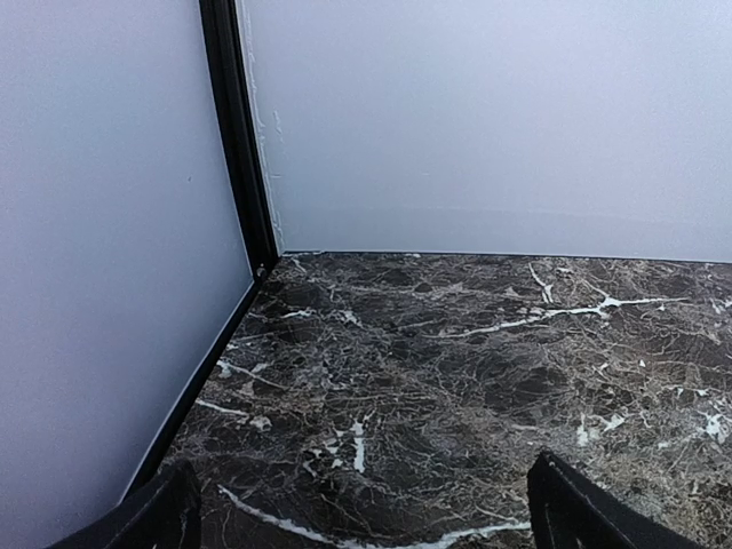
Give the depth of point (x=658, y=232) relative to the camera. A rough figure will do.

39 cm

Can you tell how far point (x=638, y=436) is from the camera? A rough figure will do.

20 cm

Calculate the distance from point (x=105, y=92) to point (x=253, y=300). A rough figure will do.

27 cm

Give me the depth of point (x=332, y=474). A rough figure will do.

22 cm

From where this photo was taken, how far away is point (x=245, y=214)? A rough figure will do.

46 cm

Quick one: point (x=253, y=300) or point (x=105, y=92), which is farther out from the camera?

point (x=253, y=300)

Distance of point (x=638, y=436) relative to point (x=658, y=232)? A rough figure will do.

31 cm

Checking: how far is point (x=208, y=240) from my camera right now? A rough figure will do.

40 cm

